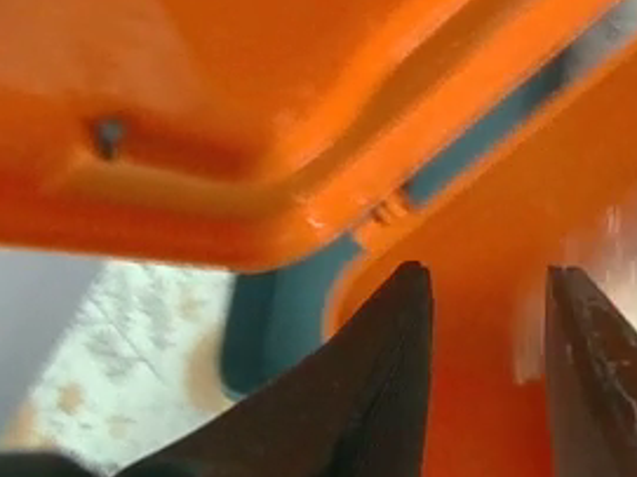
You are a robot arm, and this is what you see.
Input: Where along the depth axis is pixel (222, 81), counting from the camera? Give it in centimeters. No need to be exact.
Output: 26
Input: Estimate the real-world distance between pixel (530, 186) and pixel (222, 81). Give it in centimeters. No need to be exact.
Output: 10
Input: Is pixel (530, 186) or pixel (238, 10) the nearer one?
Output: pixel (238, 10)
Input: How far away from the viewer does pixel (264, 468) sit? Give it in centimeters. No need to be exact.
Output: 8
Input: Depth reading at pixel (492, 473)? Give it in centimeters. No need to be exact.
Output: 33
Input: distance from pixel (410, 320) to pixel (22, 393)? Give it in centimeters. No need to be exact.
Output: 61
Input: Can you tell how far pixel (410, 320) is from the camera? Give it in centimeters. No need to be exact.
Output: 12
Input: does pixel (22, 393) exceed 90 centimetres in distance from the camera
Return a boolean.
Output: false
